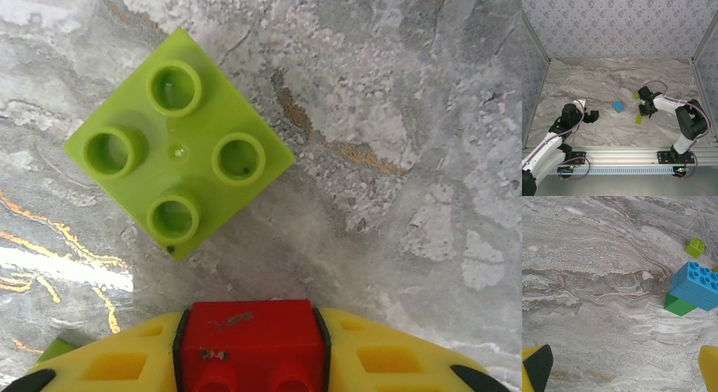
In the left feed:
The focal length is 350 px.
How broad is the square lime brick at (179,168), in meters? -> 0.031
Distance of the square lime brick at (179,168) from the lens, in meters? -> 0.066
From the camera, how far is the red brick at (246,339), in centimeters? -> 7.8
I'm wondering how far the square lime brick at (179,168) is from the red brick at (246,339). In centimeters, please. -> 4.1
